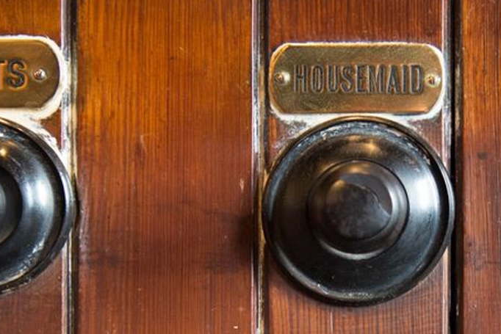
Input: Give the 3D distance separating the brass name plate at pixel <356, 78> and pixel <65, 240>. No need to be exact.
Output: 112 millimetres
Input: What's the depth of the brass name plate at pixel <356, 78> in this frame? No need to be exact.
Output: 332 millimetres
Input: How far off is pixel <133, 184> from whoever took this picture? No need to be exact.
Output: 336 millimetres
Input: Find the real distance, not the image one, between pixel <499, 26> and pixel <392, 147>. No need to be exact.
Output: 54 millimetres
Input: How far is pixel <65, 240> from me, looking through this camera? No need to be exact.
Output: 336 millimetres
Input: I'd like the distance from the camera to pixel <499, 26>. No need to be exact.
Output: 334 millimetres
Input: Distance of pixel <392, 147> from the lens? No need to be exact.
Output: 329 millimetres
